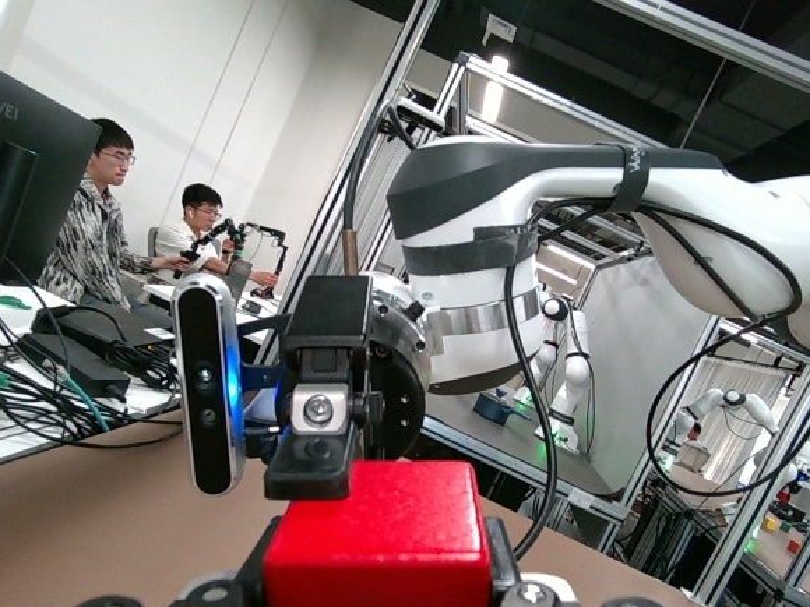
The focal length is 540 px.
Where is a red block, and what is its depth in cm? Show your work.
Position in the image: (377, 575)
Endpoints: (264, 565), (489, 565)
Size in pixels = 489 − 264 = 225 px
Actual size ≈ 4.9 cm
Depth = focal length × actual size / size in pixels = 540 × 4.9 / 225 = 11.8 cm
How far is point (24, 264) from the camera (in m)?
0.95
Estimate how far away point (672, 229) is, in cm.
46.7
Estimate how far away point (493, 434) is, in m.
2.05
